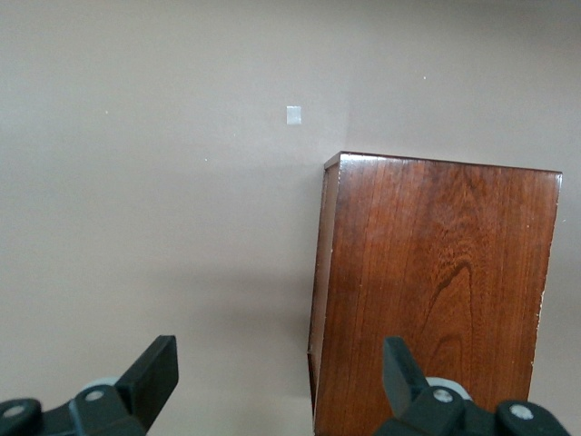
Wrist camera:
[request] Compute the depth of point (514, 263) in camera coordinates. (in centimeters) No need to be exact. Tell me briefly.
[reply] It's 41 centimeters away.
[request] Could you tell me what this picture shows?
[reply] Two dark gripper fingers reach in from the bottom of the view, with a glossy reddish-brown wooden box-like piece standing on the right against a plain pale wall.
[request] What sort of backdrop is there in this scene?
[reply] The backdrop is a plain, pale greyish-beige wall with a small light square on it.
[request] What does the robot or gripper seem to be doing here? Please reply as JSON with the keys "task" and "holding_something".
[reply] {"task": "unclear; the open gripper is facing a wooden piece and a wall", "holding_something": false}
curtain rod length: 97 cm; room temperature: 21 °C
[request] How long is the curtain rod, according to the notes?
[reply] The curtain rod is 97 cm long.
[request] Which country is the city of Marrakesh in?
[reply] Marrakesh is in Morocco.
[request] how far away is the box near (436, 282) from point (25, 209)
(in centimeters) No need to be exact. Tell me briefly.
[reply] approx 66 centimeters
